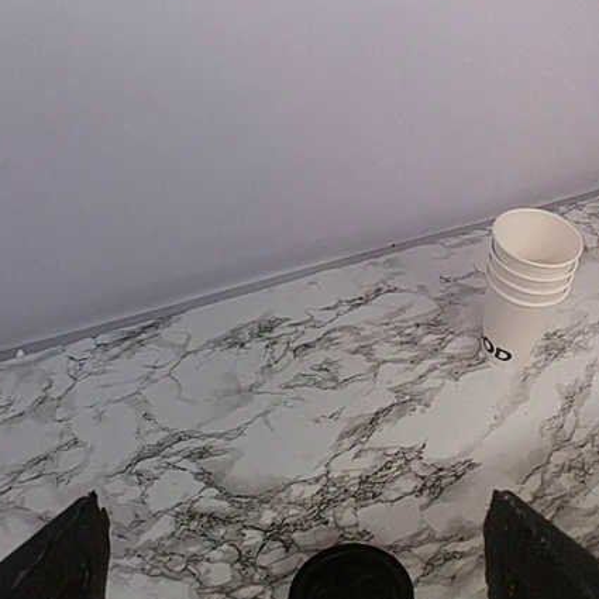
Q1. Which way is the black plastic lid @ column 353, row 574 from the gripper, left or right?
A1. right

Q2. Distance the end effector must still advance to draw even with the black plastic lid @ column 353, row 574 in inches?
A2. 5.1

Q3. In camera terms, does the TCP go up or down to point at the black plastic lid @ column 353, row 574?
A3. down

